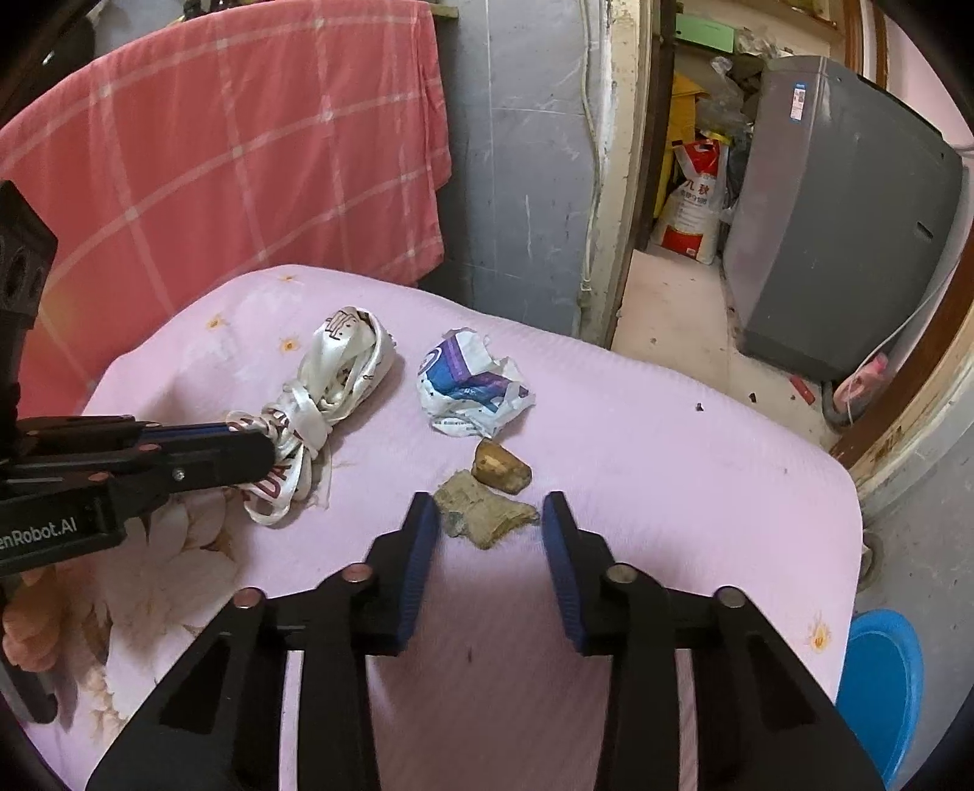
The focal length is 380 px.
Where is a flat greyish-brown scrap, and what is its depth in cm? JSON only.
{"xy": [484, 517], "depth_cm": 11.4}
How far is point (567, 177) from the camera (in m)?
0.45
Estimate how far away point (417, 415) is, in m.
0.15
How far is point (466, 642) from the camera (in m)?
0.09
